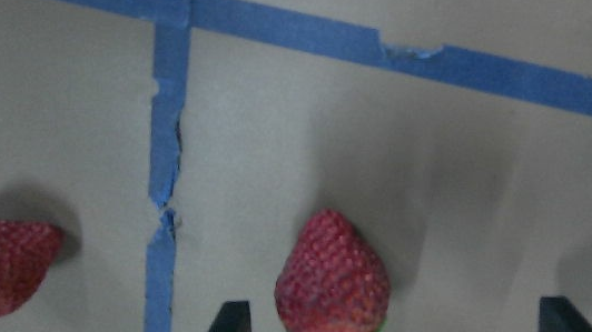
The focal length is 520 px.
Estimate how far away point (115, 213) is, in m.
0.163
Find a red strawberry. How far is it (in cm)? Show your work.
Position in the image: (333, 289)
Opposite edges: (285, 325), (372, 249)
Size in pixels = √((372 - 285)² + (325 - 249)²) = 116 px
True size ≈ 3.0 cm
Distance from the camera = focal length · true size / size in pixels = 520 · 3.0 / 116 = 13.4 cm
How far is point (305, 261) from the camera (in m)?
0.137
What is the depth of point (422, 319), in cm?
16.2
